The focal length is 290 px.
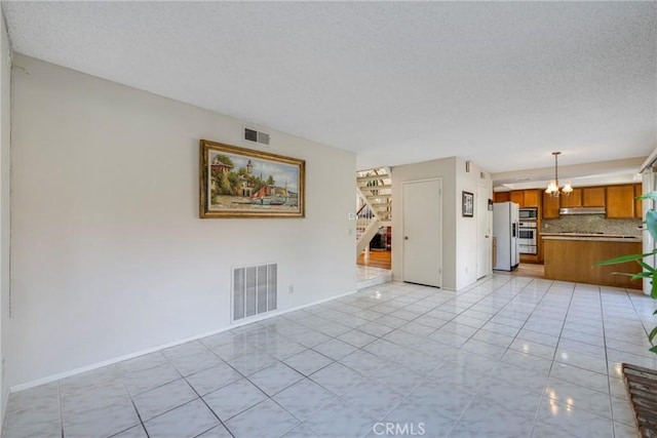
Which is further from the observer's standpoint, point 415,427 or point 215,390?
point 215,390

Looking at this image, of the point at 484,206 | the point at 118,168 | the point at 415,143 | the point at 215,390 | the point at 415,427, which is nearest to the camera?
the point at 415,427

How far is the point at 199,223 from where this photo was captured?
2.99m

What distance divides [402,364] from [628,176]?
8443 mm

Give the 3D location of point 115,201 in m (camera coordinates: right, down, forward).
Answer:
(-1.83, -0.15, 2.46)

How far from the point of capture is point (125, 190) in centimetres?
251

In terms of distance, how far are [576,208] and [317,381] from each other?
30.0 ft

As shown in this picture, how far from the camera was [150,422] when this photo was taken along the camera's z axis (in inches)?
68.9

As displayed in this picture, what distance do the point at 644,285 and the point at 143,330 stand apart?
297 inches

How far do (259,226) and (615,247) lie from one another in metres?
6.74

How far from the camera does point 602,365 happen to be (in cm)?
243

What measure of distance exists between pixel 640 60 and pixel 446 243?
348 centimetres

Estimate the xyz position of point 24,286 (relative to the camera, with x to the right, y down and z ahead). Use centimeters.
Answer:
(-220, 49, 207)

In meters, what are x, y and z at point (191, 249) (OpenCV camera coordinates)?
(-1.41, 0.32, 2.93)

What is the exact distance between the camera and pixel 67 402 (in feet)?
6.32

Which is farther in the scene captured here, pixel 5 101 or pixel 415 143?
pixel 415 143

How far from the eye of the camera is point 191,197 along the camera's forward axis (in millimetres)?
2914

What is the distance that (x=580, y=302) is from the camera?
173 inches

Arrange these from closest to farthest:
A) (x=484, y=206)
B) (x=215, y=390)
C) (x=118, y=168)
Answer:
(x=215, y=390) → (x=118, y=168) → (x=484, y=206)

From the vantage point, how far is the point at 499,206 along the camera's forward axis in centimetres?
748

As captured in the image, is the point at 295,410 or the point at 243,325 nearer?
the point at 295,410

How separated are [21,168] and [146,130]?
0.91 metres

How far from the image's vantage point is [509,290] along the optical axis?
5.09m
